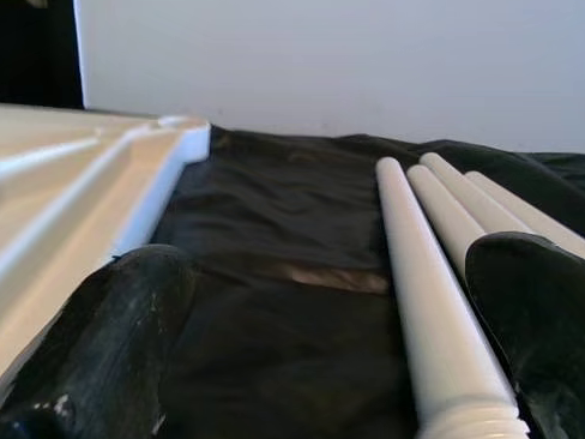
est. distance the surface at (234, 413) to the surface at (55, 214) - 0.206 meters
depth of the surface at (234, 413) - 0.198 meters
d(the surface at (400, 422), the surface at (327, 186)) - 0.312 meters
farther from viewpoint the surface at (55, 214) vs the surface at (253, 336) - the surface at (55, 214)
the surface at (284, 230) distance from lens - 0.385 meters
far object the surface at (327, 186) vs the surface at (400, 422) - the surface at (327, 186)
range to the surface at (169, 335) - 0.084 meters
